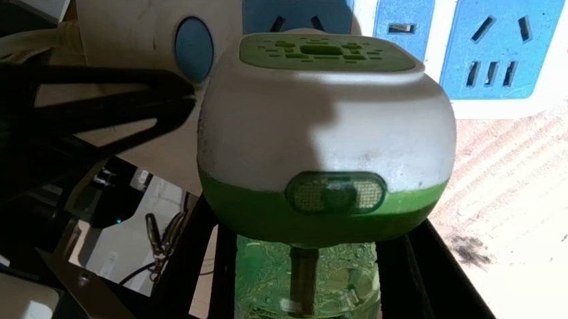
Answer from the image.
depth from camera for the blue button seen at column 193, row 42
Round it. Depth: 17 cm.
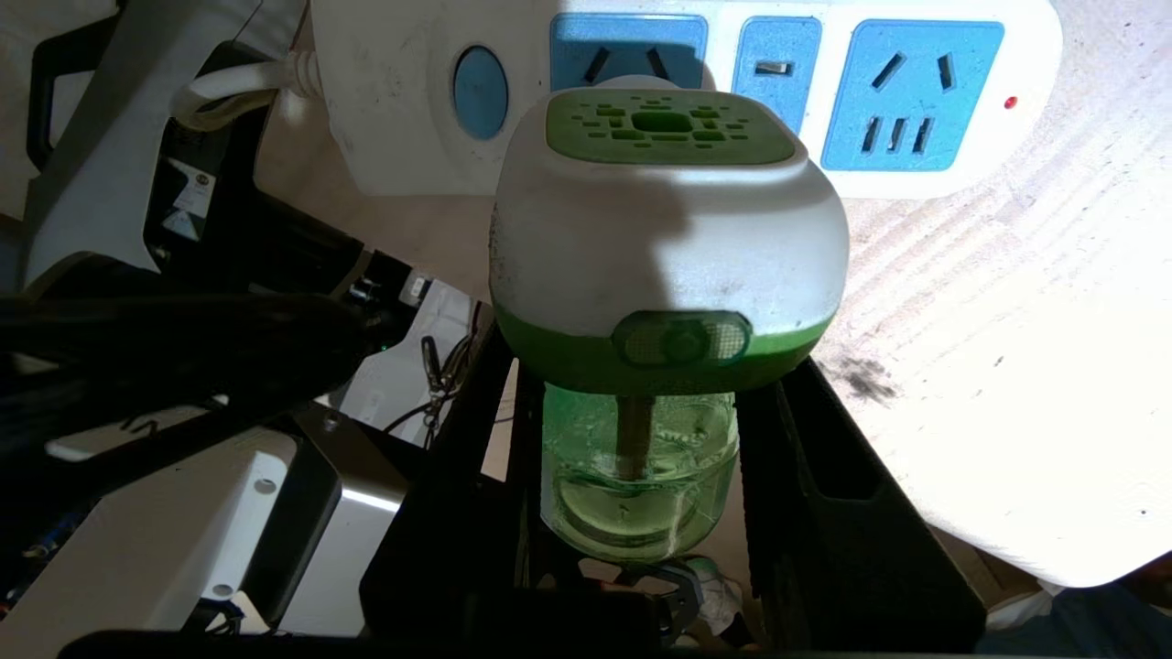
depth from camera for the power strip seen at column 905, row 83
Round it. Depth: 17 cm.
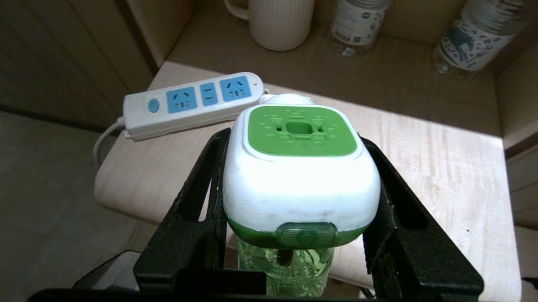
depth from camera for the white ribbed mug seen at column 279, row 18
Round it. Depth: 37 cm.
